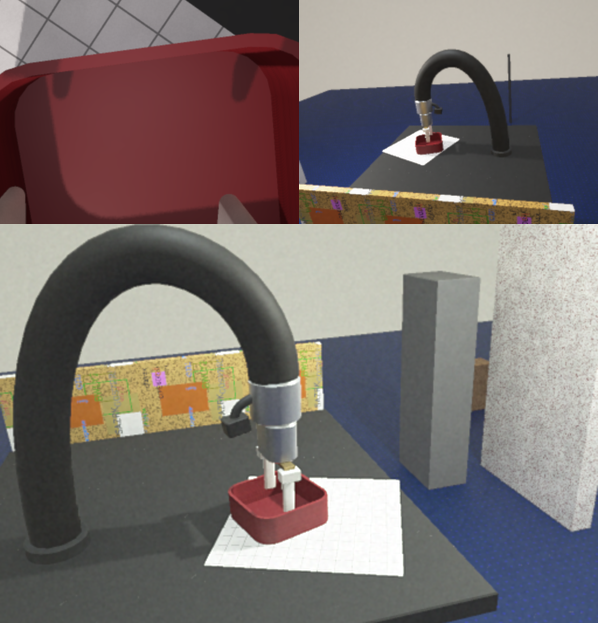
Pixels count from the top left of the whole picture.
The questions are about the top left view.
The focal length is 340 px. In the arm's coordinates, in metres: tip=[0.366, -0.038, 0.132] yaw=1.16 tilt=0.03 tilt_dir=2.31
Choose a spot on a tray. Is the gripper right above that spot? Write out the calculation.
Tray: at (158, 168)
Going straight down, the gripper lands at: (121, 178)
Gap right in the image ~ 0.017 m
Gap up in the image ~ 0.005 m
Image right, in the arm's axes = (cos(yaw), sin(yaw)) = (cos(1.16), sin(1.16)) = (0.399, 0.917)
Image up, in the arm's axes = (-sin(yaw), cos(yaw)) = (-0.917, 0.399)
Move = gap right * image right + gap up * image up = 0.017 * (0.399, 0.917) + 0.005 * (-0.917, 0.399) = (0.002, 0.018) m
New position = tip + move = (0.366, -0.038) + (0.002, 0.018) = (0.368, -0.020) m
Length of the move = sqrt(0.002**2 + 0.018**2) = 0.018 m
Lined up (within 0.02 m)? 0.018 < 0.02, so yes
